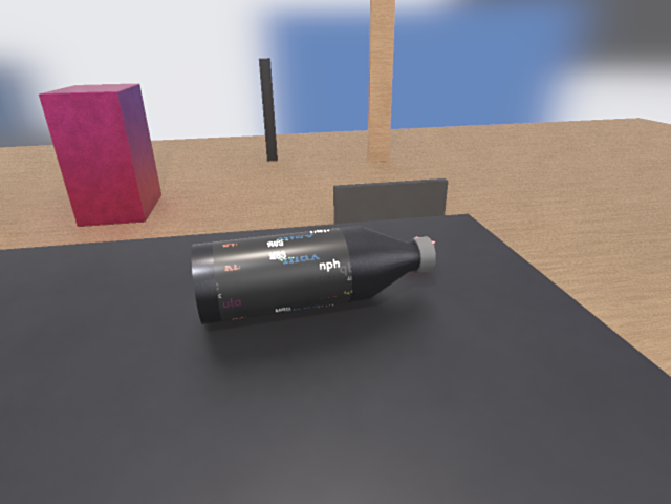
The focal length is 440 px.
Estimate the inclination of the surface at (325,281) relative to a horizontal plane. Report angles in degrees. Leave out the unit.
82
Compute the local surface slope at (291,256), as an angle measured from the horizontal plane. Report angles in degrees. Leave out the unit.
40
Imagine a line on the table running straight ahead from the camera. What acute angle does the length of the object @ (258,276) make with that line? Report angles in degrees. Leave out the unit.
76
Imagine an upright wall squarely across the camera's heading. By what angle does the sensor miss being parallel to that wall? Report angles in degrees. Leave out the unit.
26
